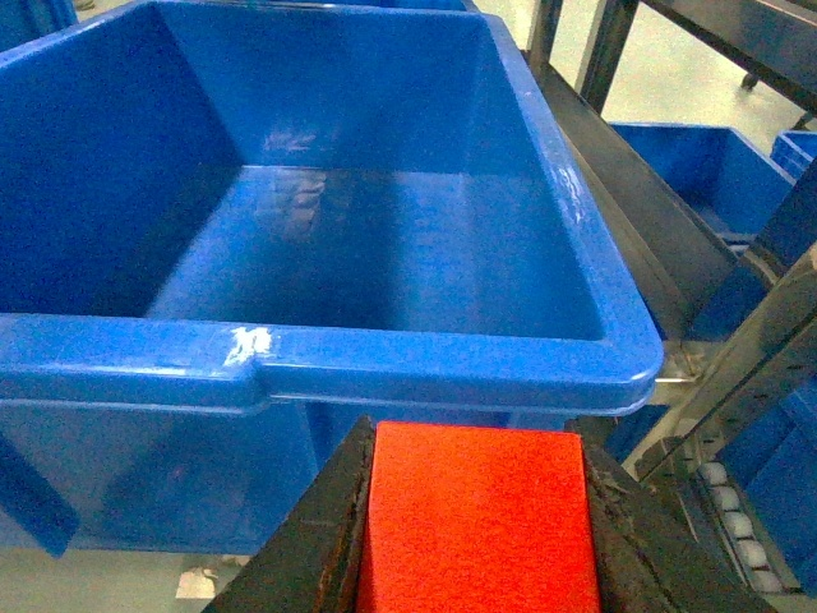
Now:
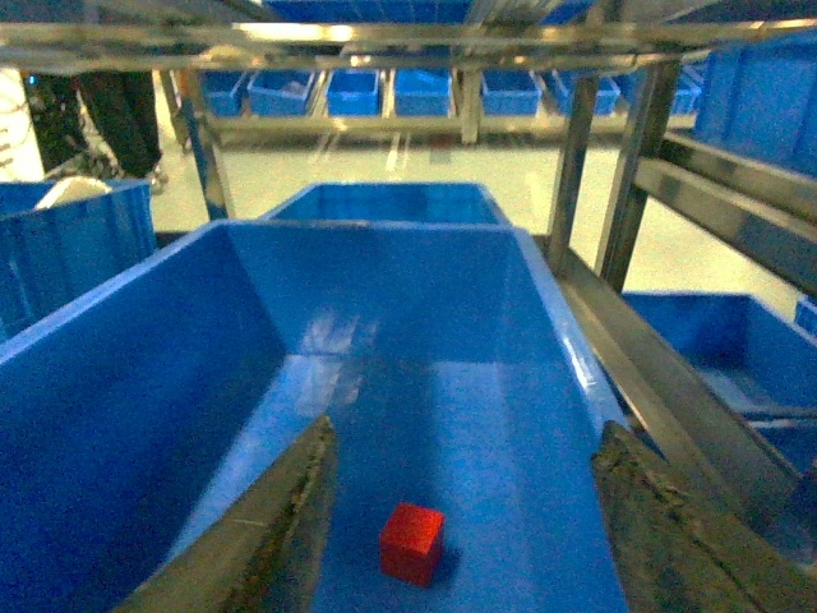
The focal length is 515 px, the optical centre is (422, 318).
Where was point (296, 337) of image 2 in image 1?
[252, 144]
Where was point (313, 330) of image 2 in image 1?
[270, 135]
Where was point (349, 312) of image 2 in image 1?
[307, 115]
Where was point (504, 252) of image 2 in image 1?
[476, 44]
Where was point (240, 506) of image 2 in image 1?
on the gripper
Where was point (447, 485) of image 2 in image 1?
[407, 281]
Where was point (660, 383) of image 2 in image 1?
[625, 196]
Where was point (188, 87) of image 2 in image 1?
out of view
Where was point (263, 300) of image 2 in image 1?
[212, 100]
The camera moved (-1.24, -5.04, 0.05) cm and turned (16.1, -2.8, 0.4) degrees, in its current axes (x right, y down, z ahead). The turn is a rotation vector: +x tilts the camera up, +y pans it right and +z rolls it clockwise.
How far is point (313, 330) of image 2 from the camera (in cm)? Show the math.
In image 1: (270, 135)
Lens distortion: small
Corrected for the turn = (270, 135) rotated by (-16.1, 2.8, -0.4) degrees = (304, 289)
Disparity in y = 289 − 330 = -41 px
Pixels from centre = 289 − 318 = -29 px
Depth = (focal length × move down − pixels from centre × move ahead) ÷ disparity = (515 × (-5.04) − (-29) × 0.05) ÷ (-41) = (-2595.6 − (-1.45)) ÷ (-41) = -2594.15 ÷ (-41) = 63.3 cm
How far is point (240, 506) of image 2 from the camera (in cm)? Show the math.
In image 1: it moves with the camera, so can't triangulate
Estimated depth ≈ 7.3 cm
